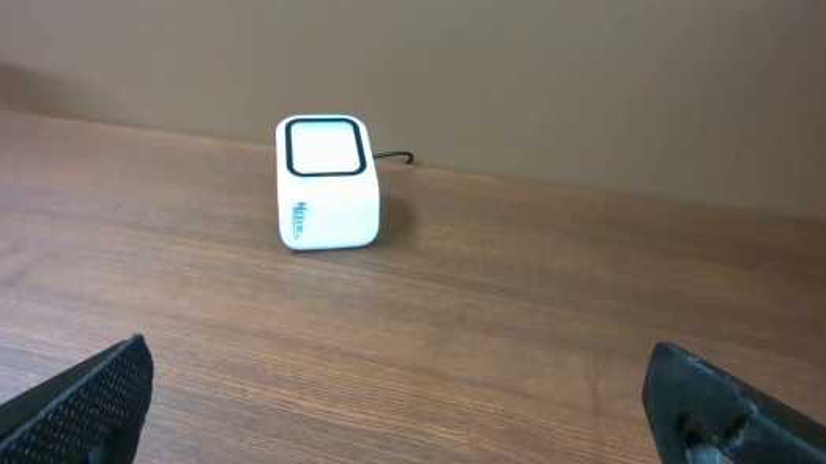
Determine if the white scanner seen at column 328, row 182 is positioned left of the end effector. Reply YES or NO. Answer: YES.
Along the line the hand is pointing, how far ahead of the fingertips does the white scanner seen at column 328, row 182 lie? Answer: The white scanner seen at column 328, row 182: 334 mm.
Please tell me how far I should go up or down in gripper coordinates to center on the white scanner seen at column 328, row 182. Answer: Shift 118 mm down.
